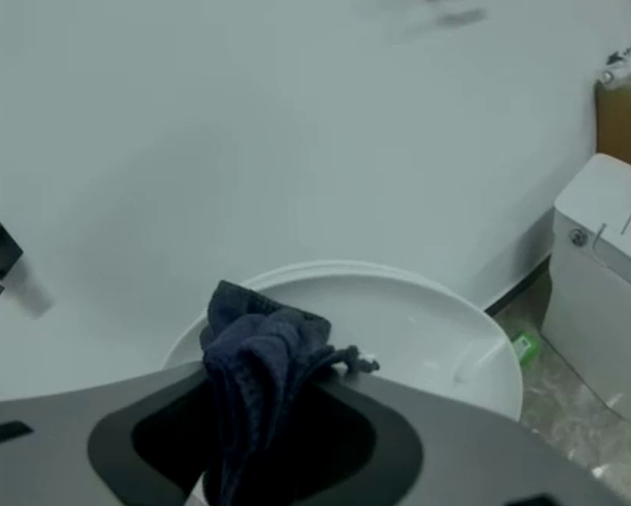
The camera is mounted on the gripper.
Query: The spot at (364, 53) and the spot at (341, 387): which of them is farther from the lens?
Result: The spot at (364, 53).
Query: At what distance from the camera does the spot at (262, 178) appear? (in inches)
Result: 15in.
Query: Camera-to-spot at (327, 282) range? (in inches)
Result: 5in.
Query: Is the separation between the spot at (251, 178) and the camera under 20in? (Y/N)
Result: Y.
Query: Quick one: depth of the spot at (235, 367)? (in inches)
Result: 3in.
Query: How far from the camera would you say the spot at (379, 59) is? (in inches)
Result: 13in.
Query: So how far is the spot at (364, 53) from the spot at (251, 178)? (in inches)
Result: 11in.
